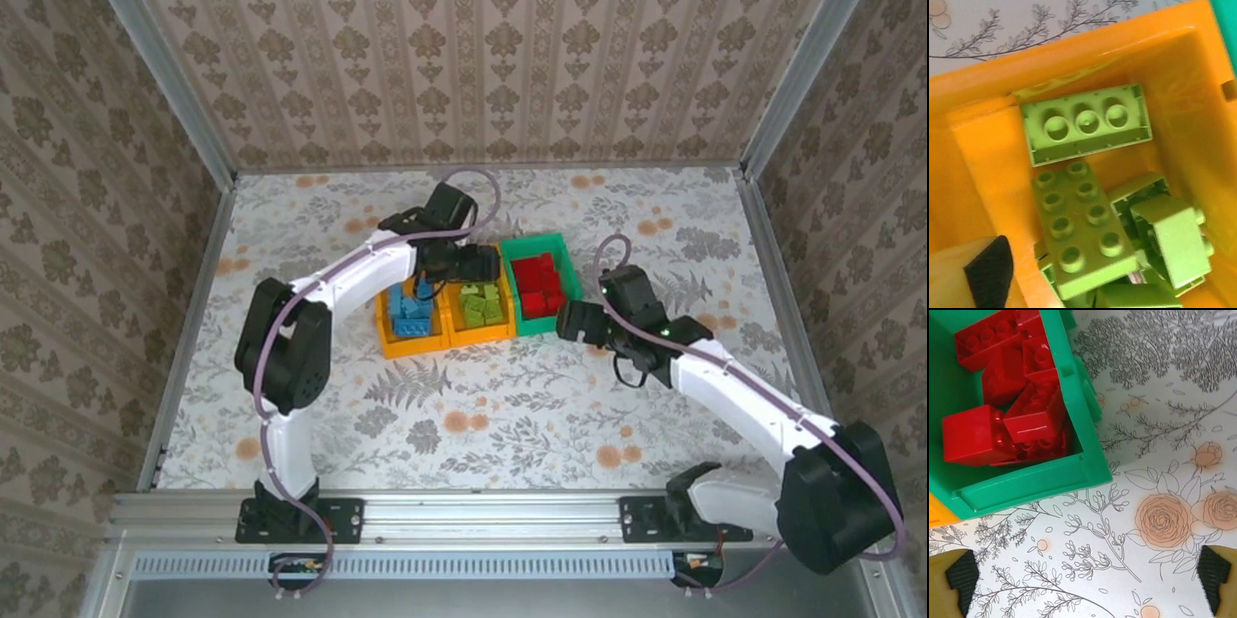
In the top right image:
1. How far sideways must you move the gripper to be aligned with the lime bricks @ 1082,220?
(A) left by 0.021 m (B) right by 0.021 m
(A) left by 0.021 m
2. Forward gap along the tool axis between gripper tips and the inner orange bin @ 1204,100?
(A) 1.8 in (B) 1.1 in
(A) 1.8 in
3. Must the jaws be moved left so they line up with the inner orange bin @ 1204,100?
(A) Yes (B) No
(B) No
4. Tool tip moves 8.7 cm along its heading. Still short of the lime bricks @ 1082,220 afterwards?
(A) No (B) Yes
(A) No
